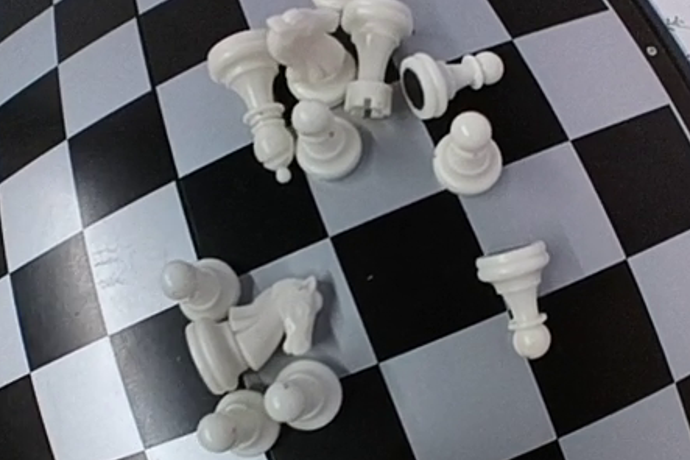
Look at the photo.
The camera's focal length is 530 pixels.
Operator: The white pawn at (327, 145) or the chessboard, farther from camera? Answer in a sentence.
Robot: Of the white pawn at (327, 145) and the chessboard, the one sitting further away is the chessboard.
Operator: Can I get the width of the white pawn at (327, 145)? Answer in a sentence.
Robot: A grasp on the white pawn at (327, 145) requires a jaw opening of about 15 mm.
Operator: Can you tell how far the knight at (231, 346) is from the camera? Answer in a sentence.
Robot: The knight at (231, 346) has a depth from the camera of 111 mm.
